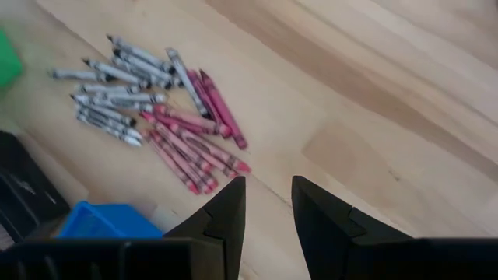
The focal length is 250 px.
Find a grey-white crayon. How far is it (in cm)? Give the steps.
Pixel: (172, 51)
Endpoints: (170, 48), (204, 117)
Size in pixels = √((204 − 170)² + (117 − 48)²) = 77 px
Actual size ≈ 8.2 cm
Distance = focal length × actual size ÷ size in pixels = 250 × 8.2 ÷ 77 = 26.6 cm
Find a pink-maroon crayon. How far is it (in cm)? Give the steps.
Pixel: (212, 90)
Endpoints: (200, 70), (244, 148)
Size in pixels = √((244 − 200)² + (148 − 70)²) = 90 px
Actual size ≈ 9.4 cm
Distance = focal length × actual size ÷ size in pixels = 250 × 9.4 ÷ 90 = 26.1 cm
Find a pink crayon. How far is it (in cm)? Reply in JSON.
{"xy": [216, 128], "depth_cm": 24.8}
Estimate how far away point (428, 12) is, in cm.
22.3
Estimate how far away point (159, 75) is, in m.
0.267
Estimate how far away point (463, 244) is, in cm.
3.5
